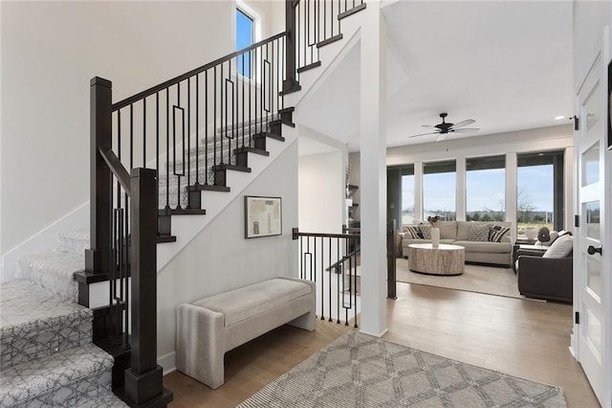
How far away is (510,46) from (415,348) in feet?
11.2

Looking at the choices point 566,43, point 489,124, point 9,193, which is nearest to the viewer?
point 9,193

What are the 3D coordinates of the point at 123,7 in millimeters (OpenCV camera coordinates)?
(-1965, -2119, 3252)

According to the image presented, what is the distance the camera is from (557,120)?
20.8ft

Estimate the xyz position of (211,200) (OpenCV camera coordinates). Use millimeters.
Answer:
(-826, -29, 2645)

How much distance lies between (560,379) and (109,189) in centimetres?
341

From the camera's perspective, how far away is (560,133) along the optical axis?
6680 millimetres

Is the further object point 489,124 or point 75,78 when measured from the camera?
point 489,124

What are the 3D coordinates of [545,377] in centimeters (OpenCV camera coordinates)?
(175, 127, 220)

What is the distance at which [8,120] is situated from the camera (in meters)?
2.52

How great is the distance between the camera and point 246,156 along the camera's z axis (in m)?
3.01

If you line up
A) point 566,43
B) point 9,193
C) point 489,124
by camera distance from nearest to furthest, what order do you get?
point 9,193, point 566,43, point 489,124

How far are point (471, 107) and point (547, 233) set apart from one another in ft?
9.04

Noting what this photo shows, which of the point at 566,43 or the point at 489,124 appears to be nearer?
the point at 566,43

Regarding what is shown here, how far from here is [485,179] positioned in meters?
7.71

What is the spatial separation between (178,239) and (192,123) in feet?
7.13

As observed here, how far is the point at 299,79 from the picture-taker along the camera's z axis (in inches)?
145

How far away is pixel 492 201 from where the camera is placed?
299 inches

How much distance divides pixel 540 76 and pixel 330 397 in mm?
4853

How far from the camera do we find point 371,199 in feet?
9.36

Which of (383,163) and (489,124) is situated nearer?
(383,163)

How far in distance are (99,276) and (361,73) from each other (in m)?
2.72

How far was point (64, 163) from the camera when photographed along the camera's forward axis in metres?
2.86
